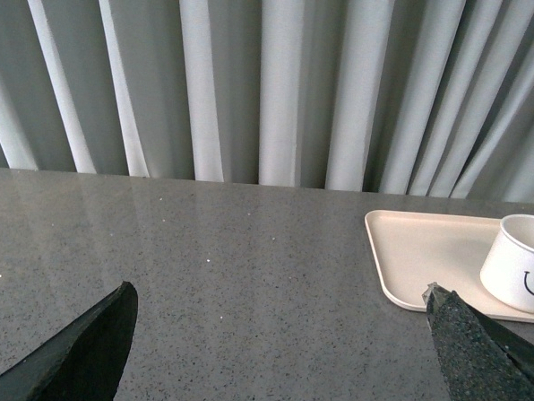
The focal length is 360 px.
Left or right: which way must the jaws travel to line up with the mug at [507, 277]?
right

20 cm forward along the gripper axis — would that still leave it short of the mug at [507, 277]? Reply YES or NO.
YES

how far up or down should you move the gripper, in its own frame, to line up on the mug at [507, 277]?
down: 18.8 cm

